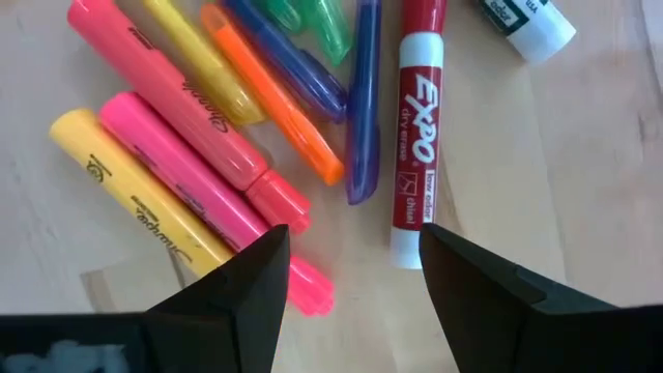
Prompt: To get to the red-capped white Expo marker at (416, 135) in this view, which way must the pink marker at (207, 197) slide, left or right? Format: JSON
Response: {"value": "right"}

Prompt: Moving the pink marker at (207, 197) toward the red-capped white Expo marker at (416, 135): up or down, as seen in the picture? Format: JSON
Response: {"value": "up"}

